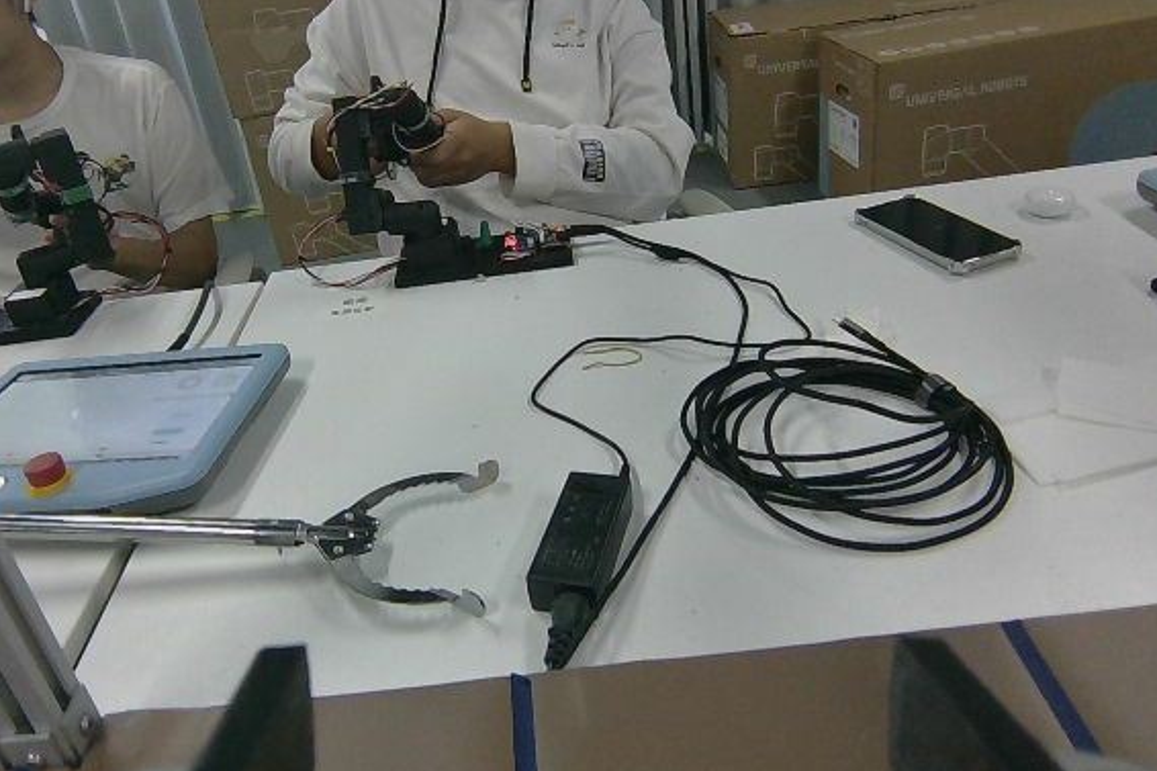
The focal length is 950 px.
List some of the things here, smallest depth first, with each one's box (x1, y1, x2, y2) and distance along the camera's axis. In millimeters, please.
1. black power adapter: [527, 468, 632, 669], 597 mm
2. coiled black cable: [681, 321, 1014, 552], 655 mm
3. smartphone: [854, 194, 1022, 274], 972 mm
4. small clear plastic object: [1024, 186, 1075, 219], 982 mm

